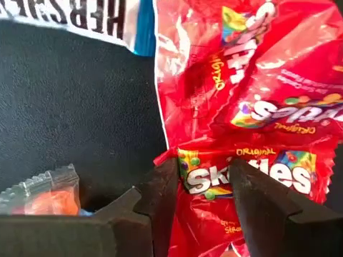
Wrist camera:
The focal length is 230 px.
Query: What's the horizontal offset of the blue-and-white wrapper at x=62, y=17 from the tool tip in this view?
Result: left 52 millimetres
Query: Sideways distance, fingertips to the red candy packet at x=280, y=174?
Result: right 32 millimetres
